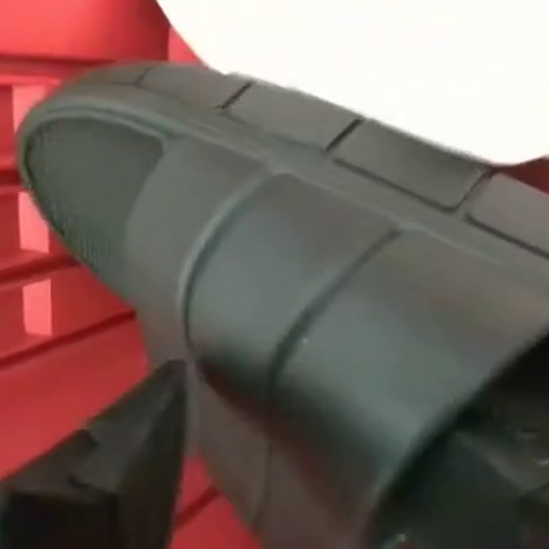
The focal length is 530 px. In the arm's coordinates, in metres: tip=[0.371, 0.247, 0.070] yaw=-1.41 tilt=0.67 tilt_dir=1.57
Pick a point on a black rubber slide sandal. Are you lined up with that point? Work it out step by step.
Black rubber slide sandal: pixel (353, 344)
Going straight down, the gripper lands at: (274, 376)
Gap right in the picture ≈ 0.023 m
Gap up in the picture ≈ 0.017 m
Picture right, in the arm's axes = (cos(yaw), sin(yaw)) = (cos(-1.41), sin(-1.41)) = (0.160, -0.987)
Picture up, in the arm's axes = (-sin(yaw), cos(yaw)) = (0.987, 0.160)
Move = gap right * picture right + gap up * picture up = 0.023 * (0.160, -0.987) + 0.017 * (0.987, 0.160) = (0.020, -0.020) m
Goal = tip + move = (0.371, 0.247) + (0.020, -0.020) = (0.391, 0.227) m
Length of the move = sqrt(0.020^2 + (-0.020)^2) = 0.028 m
Lined up (within 0.02 m)? 0.028 >= 0.02, so no
